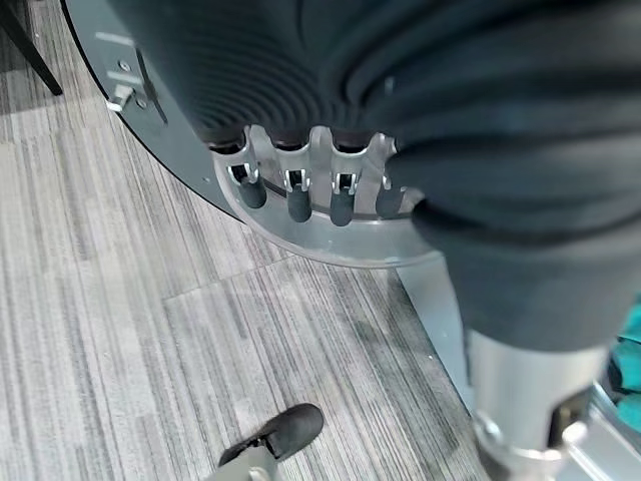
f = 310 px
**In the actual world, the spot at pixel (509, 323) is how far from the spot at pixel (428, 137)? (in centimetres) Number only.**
4.3

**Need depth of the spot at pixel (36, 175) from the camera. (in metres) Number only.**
0.627

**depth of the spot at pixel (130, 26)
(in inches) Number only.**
2.3

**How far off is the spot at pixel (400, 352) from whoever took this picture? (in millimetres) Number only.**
609

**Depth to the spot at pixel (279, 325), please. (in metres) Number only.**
0.592

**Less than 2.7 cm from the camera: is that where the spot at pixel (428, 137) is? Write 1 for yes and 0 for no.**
0

